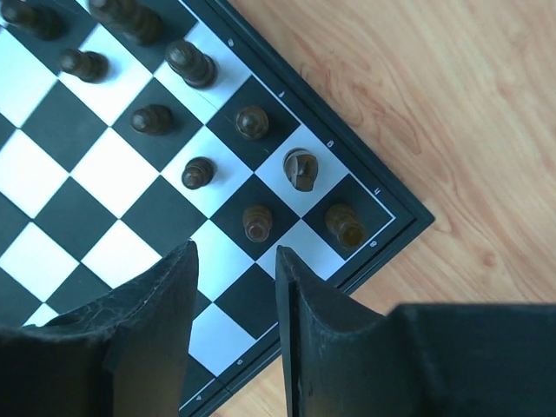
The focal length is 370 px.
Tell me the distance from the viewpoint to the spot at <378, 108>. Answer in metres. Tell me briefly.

I'd estimate 0.212 m.

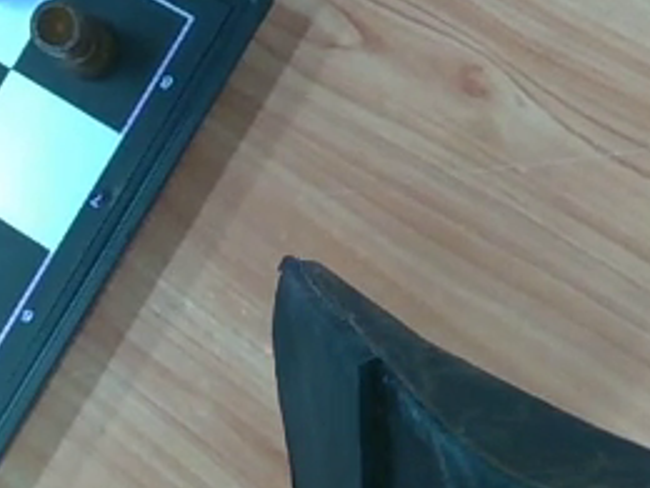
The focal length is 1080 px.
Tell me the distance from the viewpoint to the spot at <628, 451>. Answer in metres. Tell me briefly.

I'd estimate 0.089 m.

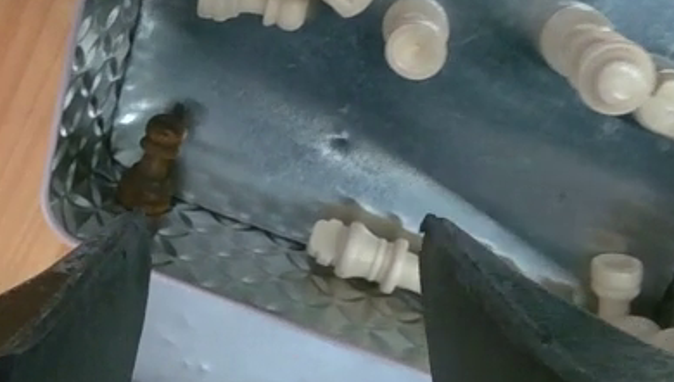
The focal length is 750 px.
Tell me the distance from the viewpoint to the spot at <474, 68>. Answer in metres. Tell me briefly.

I'd estimate 0.206 m.

